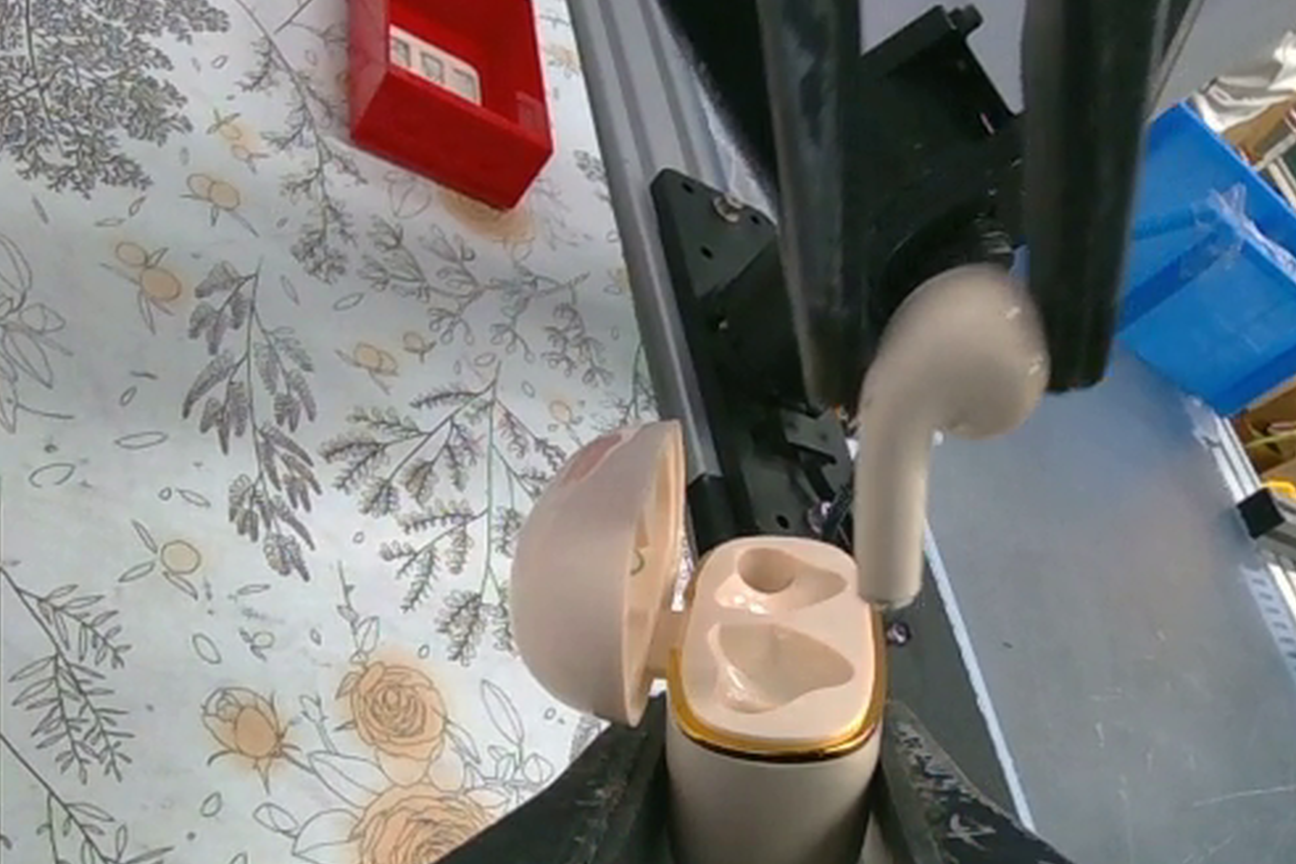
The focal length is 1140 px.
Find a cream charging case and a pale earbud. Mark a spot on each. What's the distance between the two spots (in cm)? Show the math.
Cream charging case: pixel (765, 651), depth ≈ 11.4 cm
Pale earbud: pixel (960, 372), depth ≈ 9.4 cm
Difference across the image ≈ 2.9 cm
Depth difference = 11.4 - 9.4 = 2.0 cm
Distance = sqrt(difference across the image^2 + depth difference^2) = sqrt(2.9^2 + 2.0^2) = 3.5 cm
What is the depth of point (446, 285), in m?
0.39
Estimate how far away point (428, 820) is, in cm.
28.7
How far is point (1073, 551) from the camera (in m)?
0.60
